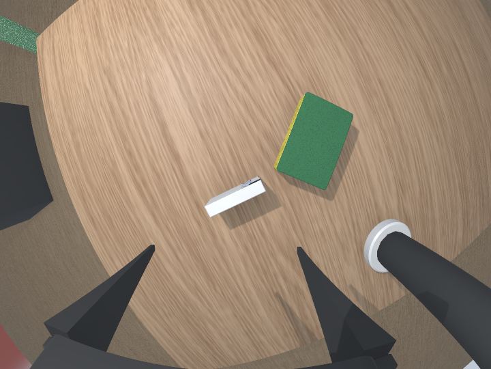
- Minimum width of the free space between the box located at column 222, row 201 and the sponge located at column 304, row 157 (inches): 0.9
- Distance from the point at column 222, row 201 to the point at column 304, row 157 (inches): 4.4
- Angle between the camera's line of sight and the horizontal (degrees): 82
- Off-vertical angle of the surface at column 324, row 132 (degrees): 90
